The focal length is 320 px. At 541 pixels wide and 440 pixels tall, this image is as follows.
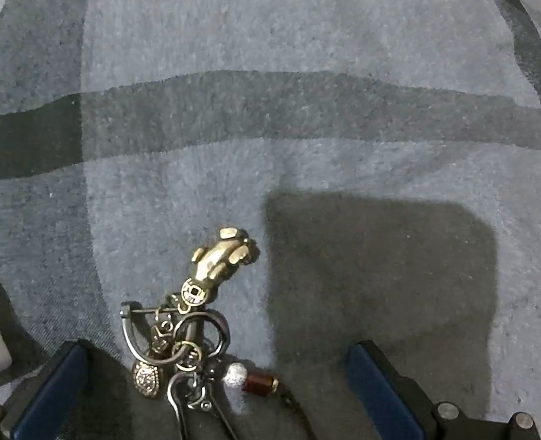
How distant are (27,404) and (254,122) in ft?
0.361

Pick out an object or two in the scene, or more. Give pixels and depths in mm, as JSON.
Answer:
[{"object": "grey checked blanket", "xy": [277, 49], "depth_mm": 111}, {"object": "keychain", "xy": [197, 349], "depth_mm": 90}]

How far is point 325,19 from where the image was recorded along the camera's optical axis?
117 mm

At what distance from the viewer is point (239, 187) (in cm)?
10.2

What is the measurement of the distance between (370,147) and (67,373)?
127mm

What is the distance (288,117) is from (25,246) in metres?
0.103

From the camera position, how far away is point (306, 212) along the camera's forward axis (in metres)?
0.105

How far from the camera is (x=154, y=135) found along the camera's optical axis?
0.099m

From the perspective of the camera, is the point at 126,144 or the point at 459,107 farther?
the point at 459,107

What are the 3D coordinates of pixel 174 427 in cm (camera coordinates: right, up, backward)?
(-3.0, -6.8, -8.5)

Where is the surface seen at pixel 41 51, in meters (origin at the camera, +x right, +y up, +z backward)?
(-0.092, 0.076, -0.095)

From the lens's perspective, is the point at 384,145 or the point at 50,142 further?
the point at 384,145

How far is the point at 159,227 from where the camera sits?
97mm

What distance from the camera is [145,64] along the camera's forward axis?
10.1cm

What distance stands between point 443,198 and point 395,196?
2.4cm

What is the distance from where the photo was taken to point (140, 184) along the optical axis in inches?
3.81

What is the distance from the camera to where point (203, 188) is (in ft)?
0.328
